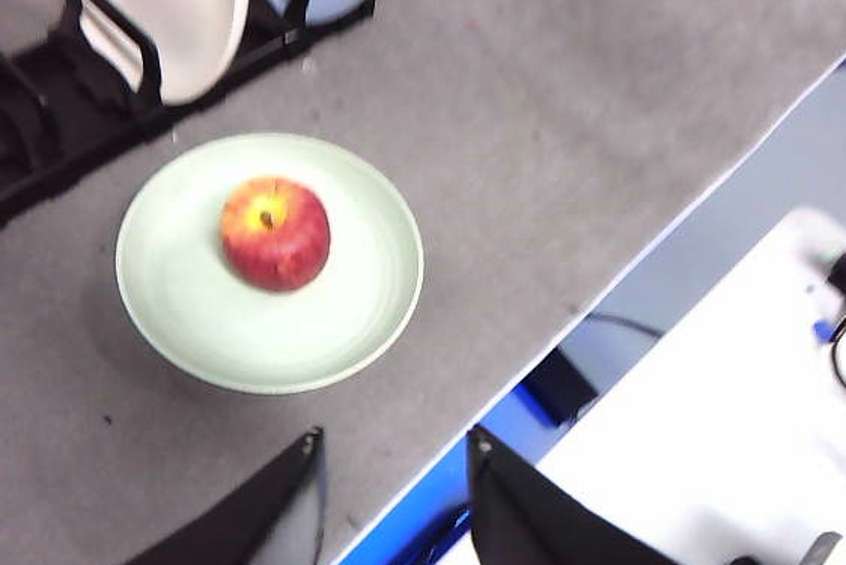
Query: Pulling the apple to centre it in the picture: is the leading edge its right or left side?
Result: Right.
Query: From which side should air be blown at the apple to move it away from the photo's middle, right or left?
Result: Right.
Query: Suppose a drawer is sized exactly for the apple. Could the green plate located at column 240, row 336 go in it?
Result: No.
